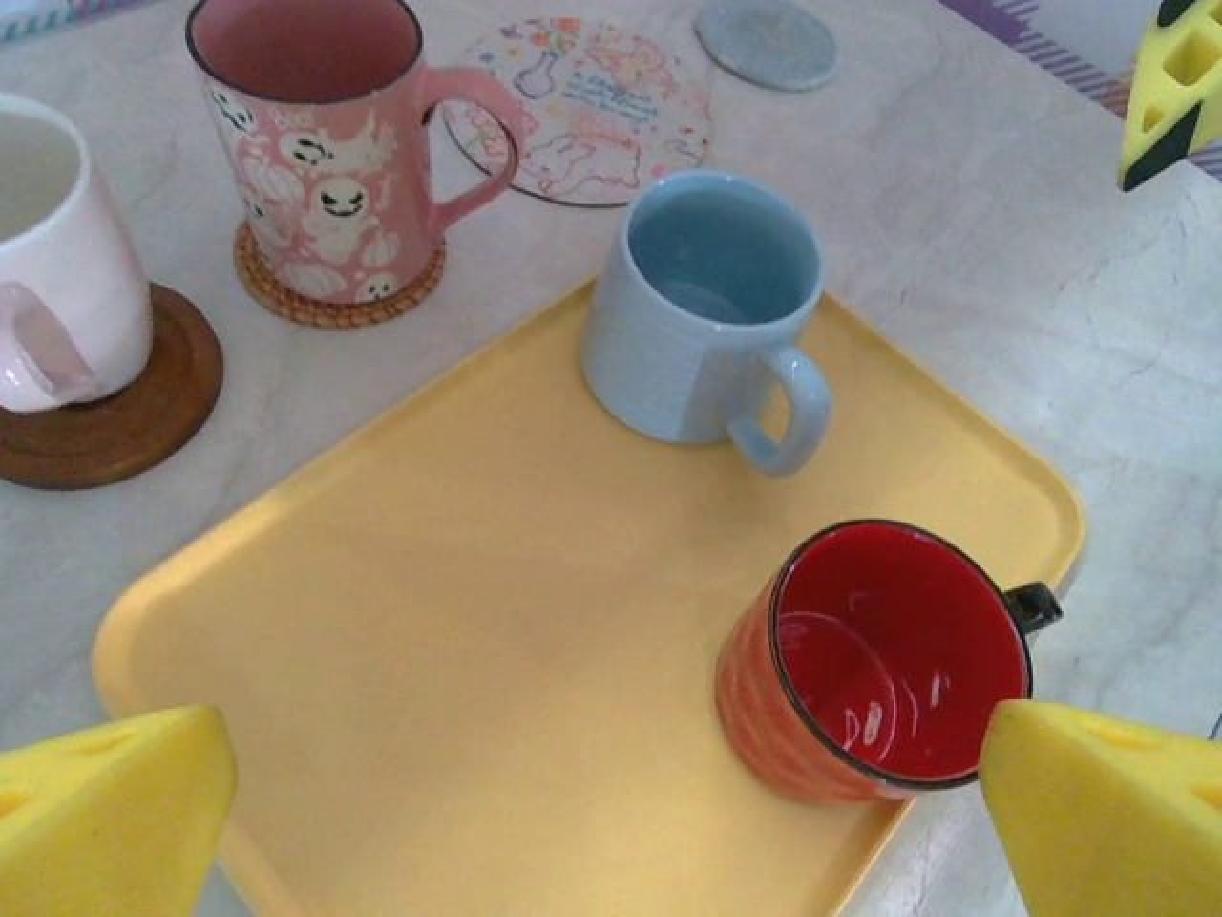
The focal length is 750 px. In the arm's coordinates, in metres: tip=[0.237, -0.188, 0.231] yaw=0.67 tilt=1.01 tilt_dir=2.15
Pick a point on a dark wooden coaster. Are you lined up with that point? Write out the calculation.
Dark wooden coaster: at (96, 444)
Where the gripper would land if it went straight down: (519, 858)
Offset right in the picture: about -0.188 m
Offset up in the picture: about 0.154 m
Picture right, in the arm's axes = (cos(yaw), sin(yaw)) = (cos(0.67), sin(0.67)) = (0.784, 0.621)
Picture up, in the arm's axes = (-sin(yaw), cos(yaw)) = (-0.621, 0.784)
Move = offset right * picture right + offset up * picture up = -0.188 * (0.784, 0.621) + 0.154 * (-0.621, 0.784) = (-0.243, 0.004) m
Goal = tip + move = (0.237, -0.188) + (-0.243, 0.004) = (-0.006, -0.184) m
Distance to move = sqrt((-0.243)^2 + 0.004^2) = 0.243 m
Lined up (within 0.02 m)? 0.243 >= 0.02, so no
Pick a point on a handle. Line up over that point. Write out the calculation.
Handle: at (808, 396)
Where the gripper would land if it went straight down: (519, 858)
Offset right in the picture: about 0.103 m
Offset up in the picture: about 0.159 m
Picture right, in the arm's axes = (cos(yaw), sin(yaw)) = (cos(0.67), sin(0.67)) = (0.784, 0.621)
Picture up, in the arm's axes = (-sin(yaw), cos(yaw)) = (-0.621, 0.784)
Move = offset right * picture right + offset up * picture up = 0.103 * (0.784, 0.621) + 0.159 * (-0.621, 0.784) = (-0.018, 0.189) m
Goal = tip + move = (0.237, -0.188) + (-0.018, 0.189) = (0.219, 0.001) m
Distance to move = sqrt((-0.018)^2 + 0.189^2) = 0.190 m
Lined up already (within 0.02 m)? 0.190 >= 0.02, so no
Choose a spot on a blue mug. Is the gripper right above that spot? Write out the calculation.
Blue mug: at (711, 285)
Where the gripper would land if it went straight down: (519, 858)
Offset right in the picture: about 0.088 m
Offset up in the picture: about 0.270 m
Picture right, in the arm's axes = (cos(yaw), sin(yaw)) = (cos(0.67), sin(0.67)) = (0.784, 0.621)
Picture up, in the arm's axes = (-sin(yaw), cos(yaw)) = (-0.621, 0.784)
Move = offset right * picture right + offset up * picture up = 0.088 * (0.784, 0.621) + 0.270 * (-0.621, 0.784) = (-0.099, 0.266) m
Goal = tip + move = (0.237, -0.188) + (-0.099, 0.266) = (0.138, 0.078) m
Distance to move = sqrt((-0.099)^2 + 0.266^2) = 0.284 m
Lined up (within 0.02 m)? 0.284 >= 0.02, so no
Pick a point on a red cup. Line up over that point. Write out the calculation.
Red cup: at (871, 660)
Where the gripper would land if it went straight down: (519, 858)
Offset right in the picture: about 0.144 m
Offset up in the picture: about 0.074 m
Picture right, in the arm's axes = (cos(yaw), sin(yaw)) = (cos(0.67), sin(0.67)) = (0.784, 0.621)
Picture up, in the arm's axes = (-sin(yaw), cos(yaw)) = (-0.621, 0.784)
Move = offset right * picture right + offset up * picture up = 0.144 * (0.784, 0.621) + 0.074 * (-0.621, 0.784) = (0.067, 0.147) m
Goal = tip + move = (0.237, -0.188) + (0.067, 0.147) = (0.304, -0.041) m
Distance to move = sqrt(0.067^2 + 0.147^2) = 0.162 m
Lined up already (within 0.02 m)? 0.162 >= 0.02, so no
